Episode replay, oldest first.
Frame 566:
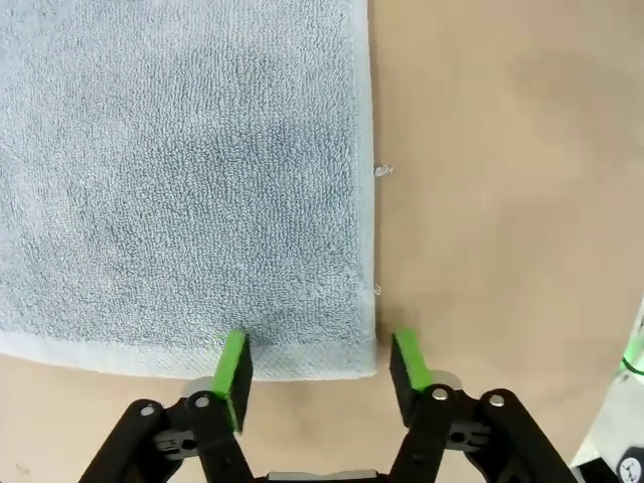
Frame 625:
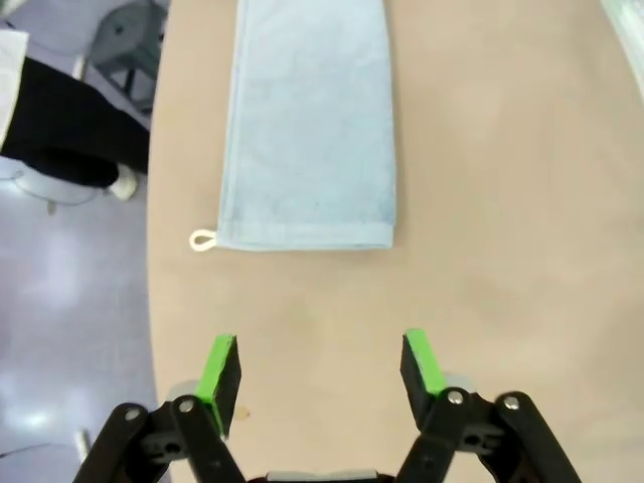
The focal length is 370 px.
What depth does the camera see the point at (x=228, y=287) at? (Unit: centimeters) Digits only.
35.2

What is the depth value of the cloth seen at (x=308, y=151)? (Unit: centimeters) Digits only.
34.6

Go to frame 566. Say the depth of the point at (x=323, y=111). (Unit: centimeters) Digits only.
12.5

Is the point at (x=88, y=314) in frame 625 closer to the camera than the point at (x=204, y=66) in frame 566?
No

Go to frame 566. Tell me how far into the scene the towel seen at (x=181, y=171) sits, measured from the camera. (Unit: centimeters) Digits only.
13.2

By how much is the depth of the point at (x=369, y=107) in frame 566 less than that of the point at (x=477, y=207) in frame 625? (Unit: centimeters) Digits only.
19.2

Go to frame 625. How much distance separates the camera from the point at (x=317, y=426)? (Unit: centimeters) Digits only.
32.5

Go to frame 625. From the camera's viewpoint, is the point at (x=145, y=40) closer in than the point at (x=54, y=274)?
Yes

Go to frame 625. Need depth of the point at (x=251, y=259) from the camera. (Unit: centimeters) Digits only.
35.0

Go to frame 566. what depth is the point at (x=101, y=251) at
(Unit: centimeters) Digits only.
14.3

